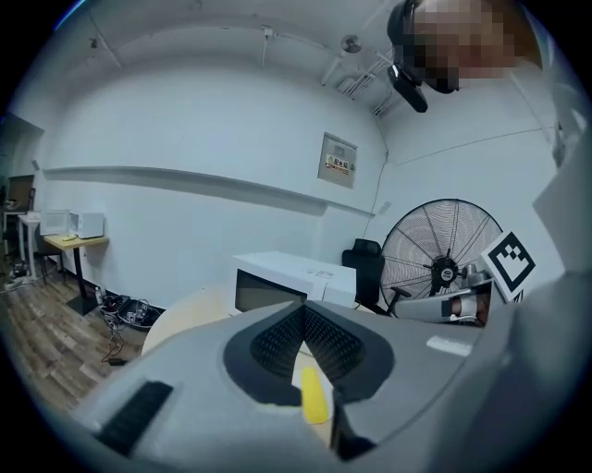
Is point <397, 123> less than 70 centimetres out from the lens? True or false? false
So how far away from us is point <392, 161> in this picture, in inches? I'd estimate 57.5 inches.
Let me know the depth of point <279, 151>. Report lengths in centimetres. Maybe 118.9 centimetres.
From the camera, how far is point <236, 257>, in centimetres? Depth: 47.6 centimetres.
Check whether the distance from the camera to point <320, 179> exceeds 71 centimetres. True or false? true
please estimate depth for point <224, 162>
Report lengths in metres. The depth is 1.049 metres.
